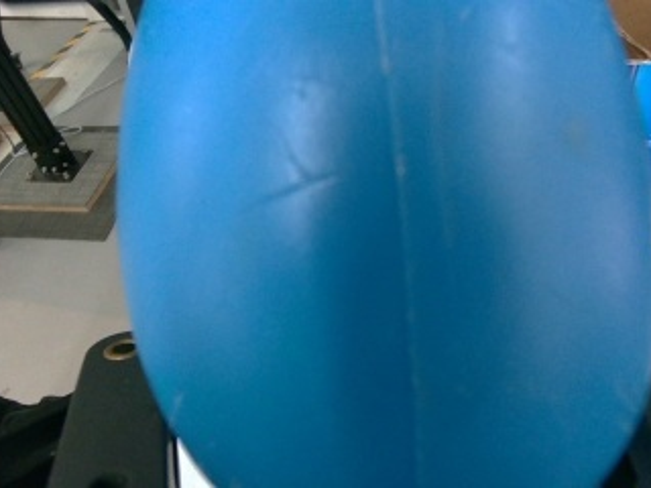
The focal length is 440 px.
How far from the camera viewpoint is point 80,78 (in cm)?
202.9

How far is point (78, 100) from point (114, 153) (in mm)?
510

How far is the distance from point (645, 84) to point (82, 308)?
1.287m

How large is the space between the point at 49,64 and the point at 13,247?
1283mm

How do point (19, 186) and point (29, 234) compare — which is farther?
point (19, 186)

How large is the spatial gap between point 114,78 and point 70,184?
30.30 inches

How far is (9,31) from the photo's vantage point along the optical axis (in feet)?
8.194

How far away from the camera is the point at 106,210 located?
143.1 centimetres

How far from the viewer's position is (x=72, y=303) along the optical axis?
119.7 centimetres

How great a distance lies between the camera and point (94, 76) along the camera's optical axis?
2031mm

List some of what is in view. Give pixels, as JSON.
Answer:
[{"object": "blue wall", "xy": [387, 245]}]

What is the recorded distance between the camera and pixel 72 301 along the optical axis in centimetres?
120.4

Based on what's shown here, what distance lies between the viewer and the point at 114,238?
134.5 cm

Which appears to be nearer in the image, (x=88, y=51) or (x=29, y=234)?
(x=29, y=234)

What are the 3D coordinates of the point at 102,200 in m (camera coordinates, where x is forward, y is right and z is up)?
(1.467, -0.748, 0.147)

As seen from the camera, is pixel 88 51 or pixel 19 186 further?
pixel 88 51

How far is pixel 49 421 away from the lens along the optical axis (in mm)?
413

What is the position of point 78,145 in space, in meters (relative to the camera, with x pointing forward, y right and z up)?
(1.638, -0.929, 0.371)
